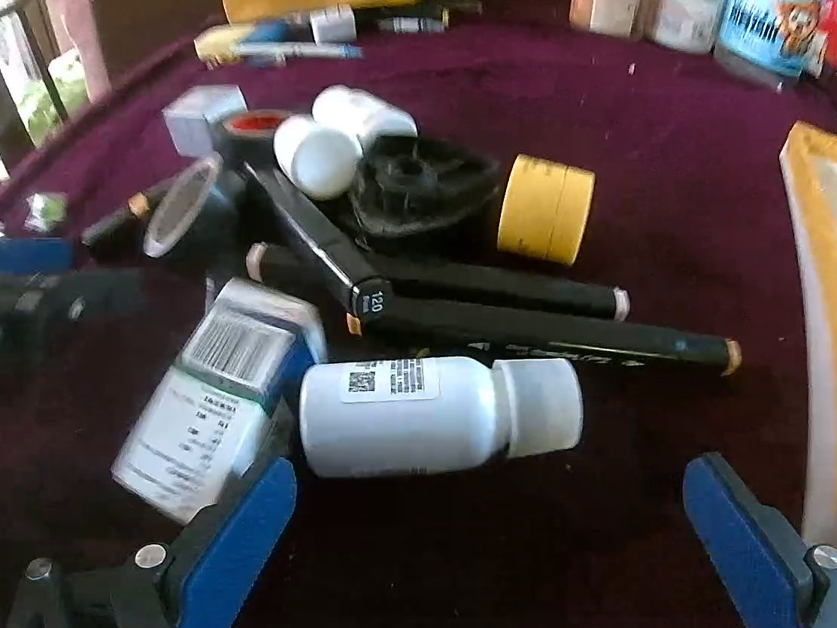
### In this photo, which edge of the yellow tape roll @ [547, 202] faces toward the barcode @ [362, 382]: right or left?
left

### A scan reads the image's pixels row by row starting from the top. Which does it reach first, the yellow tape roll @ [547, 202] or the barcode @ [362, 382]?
the yellow tape roll

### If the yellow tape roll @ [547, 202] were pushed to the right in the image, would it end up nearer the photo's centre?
no

